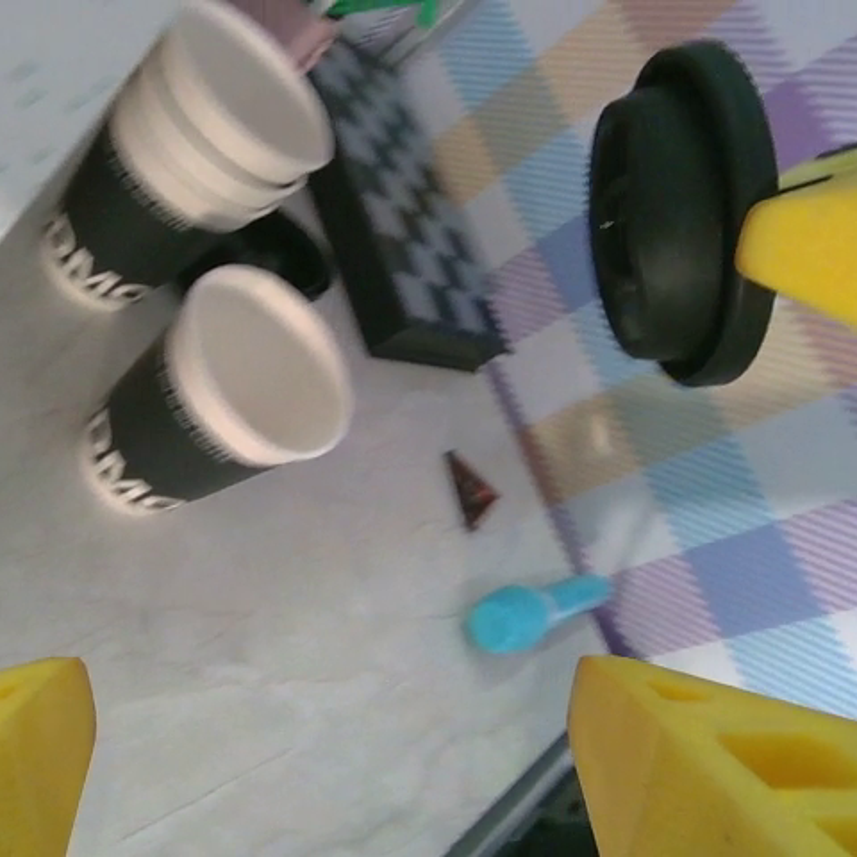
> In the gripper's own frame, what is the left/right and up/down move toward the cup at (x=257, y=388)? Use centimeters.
left by 2.9 / down by 4.5
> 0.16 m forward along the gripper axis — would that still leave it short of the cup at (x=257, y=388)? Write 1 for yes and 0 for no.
1
